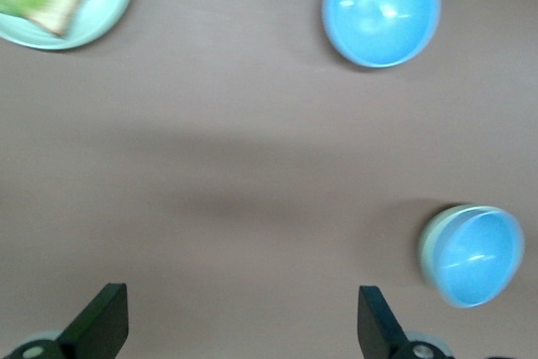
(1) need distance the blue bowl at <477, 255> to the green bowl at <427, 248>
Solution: about 9.8 cm
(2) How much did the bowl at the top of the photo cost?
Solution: I can't tell its price from the photo.
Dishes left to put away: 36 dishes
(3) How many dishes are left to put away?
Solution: 36 dishes
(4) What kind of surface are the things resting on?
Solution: A plain, smooth, greyish-brown surface.
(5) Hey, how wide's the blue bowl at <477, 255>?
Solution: about 13.8 cm
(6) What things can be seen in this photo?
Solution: Bowls, a plate with food on it, and black gripper fingers.
